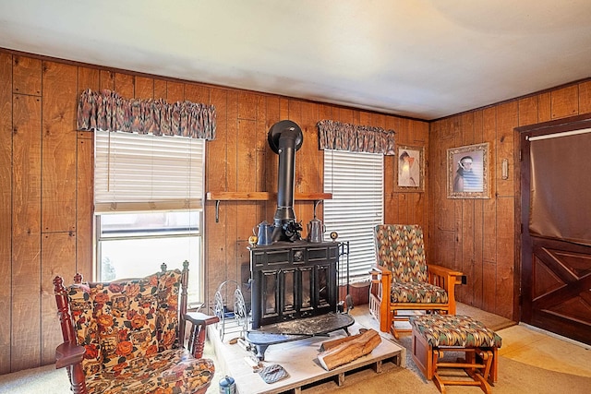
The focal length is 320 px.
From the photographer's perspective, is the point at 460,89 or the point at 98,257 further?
the point at 460,89

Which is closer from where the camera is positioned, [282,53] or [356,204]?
[282,53]

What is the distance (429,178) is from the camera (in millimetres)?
4750

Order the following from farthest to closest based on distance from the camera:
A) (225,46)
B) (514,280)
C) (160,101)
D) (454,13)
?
(514,280) → (160,101) → (225,46) → (454,13)

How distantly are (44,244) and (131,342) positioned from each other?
52.7 inches

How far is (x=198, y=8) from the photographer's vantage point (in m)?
1.95

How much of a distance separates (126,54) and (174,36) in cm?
59

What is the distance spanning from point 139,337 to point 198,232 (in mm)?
1326

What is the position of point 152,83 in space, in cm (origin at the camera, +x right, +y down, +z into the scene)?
(-136, -108, 304)

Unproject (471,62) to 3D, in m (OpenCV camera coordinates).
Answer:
(1.50, -1.15, 2.71)

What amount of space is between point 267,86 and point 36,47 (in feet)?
6.31

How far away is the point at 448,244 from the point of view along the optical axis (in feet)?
14.7

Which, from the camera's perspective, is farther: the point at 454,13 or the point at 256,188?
the point at 256,188

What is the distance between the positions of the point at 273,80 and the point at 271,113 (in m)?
0.47

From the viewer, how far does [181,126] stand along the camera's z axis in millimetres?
3084

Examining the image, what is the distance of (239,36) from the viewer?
230 centimetres

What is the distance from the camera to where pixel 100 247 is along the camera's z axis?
287cm

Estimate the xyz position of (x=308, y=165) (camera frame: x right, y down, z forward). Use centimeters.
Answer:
(16, -38, 382)

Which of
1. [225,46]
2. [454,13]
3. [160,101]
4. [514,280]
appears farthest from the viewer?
[514,280]

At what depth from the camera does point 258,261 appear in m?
2.85

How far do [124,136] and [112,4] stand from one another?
1267 millimetres

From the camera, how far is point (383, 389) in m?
2.40

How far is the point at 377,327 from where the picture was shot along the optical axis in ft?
11.3
